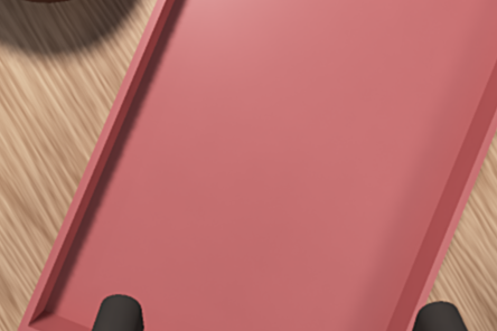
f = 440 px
Could you estimate how far the tray at (296, 135) is from the fingertips of the gripper, in mm?
Answer:
132 mm
